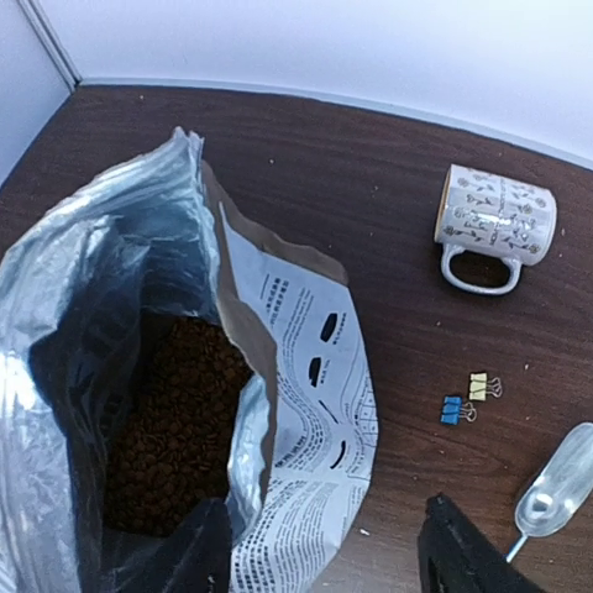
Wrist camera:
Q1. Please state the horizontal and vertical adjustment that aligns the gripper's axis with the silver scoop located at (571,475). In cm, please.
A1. right: 22.6 cm, down: 18.5 cm

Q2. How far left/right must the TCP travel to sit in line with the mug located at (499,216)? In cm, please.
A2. right: 17.7 cm

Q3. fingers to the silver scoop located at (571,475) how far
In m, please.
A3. around 0.330 m

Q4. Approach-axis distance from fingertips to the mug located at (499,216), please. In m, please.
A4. around 0.320 m

